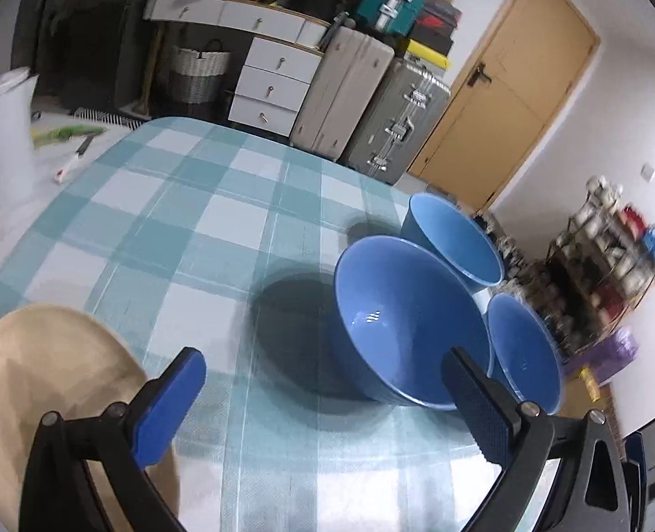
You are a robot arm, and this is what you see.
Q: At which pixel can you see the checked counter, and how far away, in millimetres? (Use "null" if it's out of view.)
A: column 179, row 219, 285 mm
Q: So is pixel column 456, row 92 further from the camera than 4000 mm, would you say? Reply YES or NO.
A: NO
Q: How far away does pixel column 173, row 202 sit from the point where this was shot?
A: 296 mm
